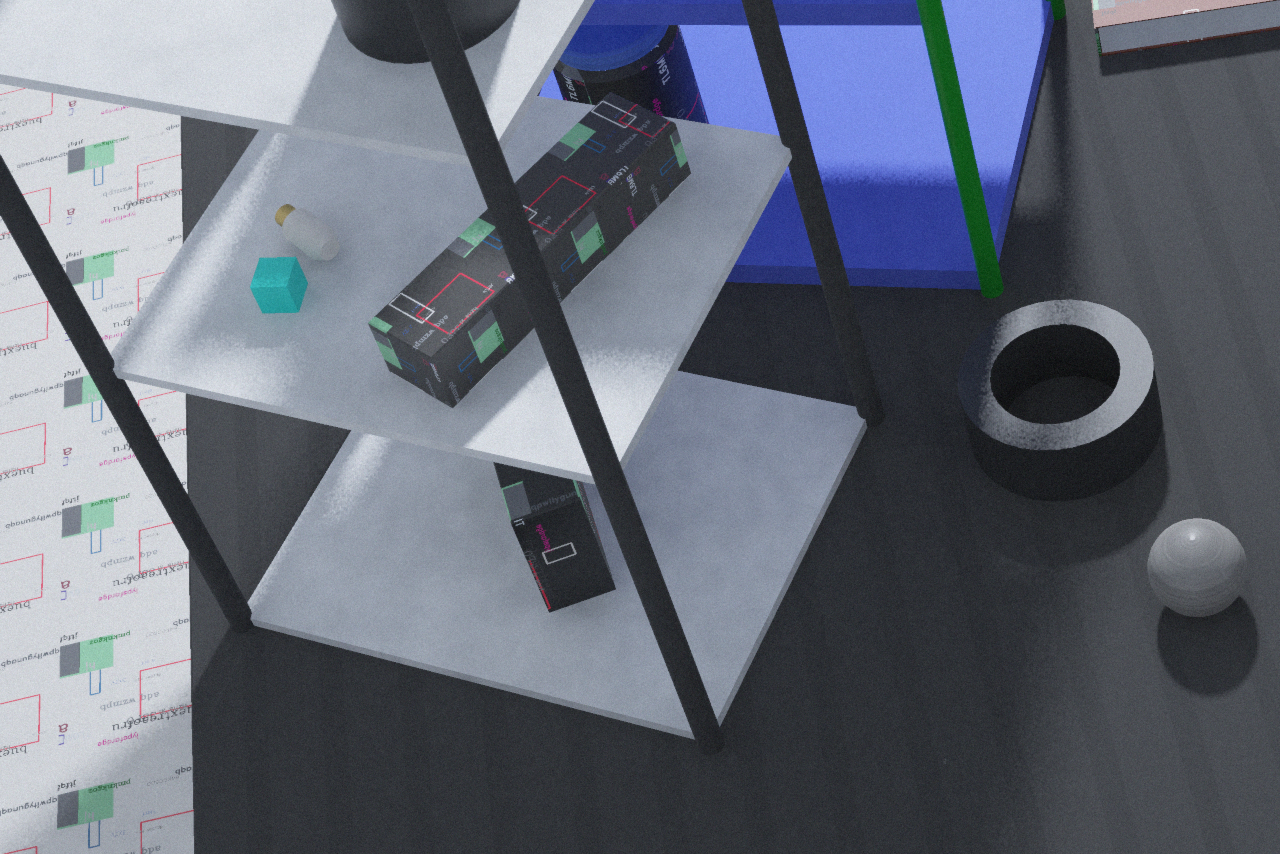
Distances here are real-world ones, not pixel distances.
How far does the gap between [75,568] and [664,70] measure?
1.220 m

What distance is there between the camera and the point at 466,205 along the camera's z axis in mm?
1751

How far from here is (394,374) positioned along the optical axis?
1.682m

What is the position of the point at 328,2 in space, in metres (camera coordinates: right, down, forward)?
(-0.150, -0.205, 1.520)

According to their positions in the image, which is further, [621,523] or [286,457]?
[286,457]

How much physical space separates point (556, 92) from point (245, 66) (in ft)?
2.106

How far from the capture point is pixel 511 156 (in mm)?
1768

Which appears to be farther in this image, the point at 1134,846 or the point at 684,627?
the point at 684,627

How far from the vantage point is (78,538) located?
3.010 meters

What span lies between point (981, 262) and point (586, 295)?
13.18 inches

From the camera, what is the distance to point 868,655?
1.795 metres

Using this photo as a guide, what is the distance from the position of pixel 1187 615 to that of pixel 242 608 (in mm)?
565

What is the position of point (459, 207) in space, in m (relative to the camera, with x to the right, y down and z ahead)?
(-0.100, -0.122, 1.752)

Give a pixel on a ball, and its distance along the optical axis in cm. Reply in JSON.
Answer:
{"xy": [1197, 567], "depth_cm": 172.0}

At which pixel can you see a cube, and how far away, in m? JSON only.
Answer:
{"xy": [279, 285], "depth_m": 1.714}

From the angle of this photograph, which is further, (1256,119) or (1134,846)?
(1256,119)

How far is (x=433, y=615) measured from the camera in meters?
1.878

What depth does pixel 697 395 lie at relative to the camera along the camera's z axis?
1.940 meters

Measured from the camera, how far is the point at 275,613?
75.09 inches
